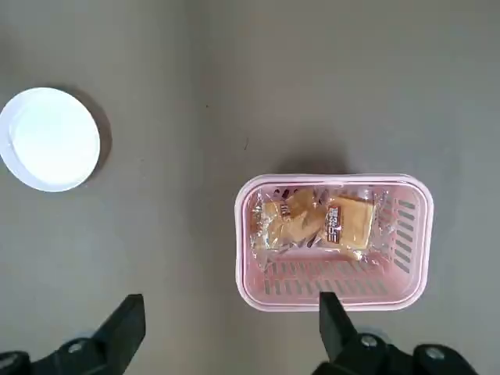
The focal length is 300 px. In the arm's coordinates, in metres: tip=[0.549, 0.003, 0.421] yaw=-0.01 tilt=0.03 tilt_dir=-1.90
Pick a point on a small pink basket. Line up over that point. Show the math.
Small pink basket: at (334, 242)
Where the gripper would land: (247, 201)
Offset right in the image ~ 0.135 m
Offset up in the image ~ -0.074 m
Image right, in the arm's axes = (cos(yaw), sin(yaw)) = (cos(-0.01), sin(-0.01)) = (1.000, -0.010)
Image up, in the arm's axes = (-sin(yaw), cos(yaw)) = (0.010, 1.000)
Move = offset right * image right + offset up * image up = 0.135 * (1.000, -0.010) + (-0.074) * (0.010, 1.000) = (0.134, -0.075) m
Goal = tip + move = (0.549, 0.003) + (0.134, -0.075) = (0.683, -0.072) m
Length of the move = sqrt(0.134**2 + (-0.075)**2) = 0.154 m
Already lined up (within 0.02 m)? 0.154 >= 0.02, so no
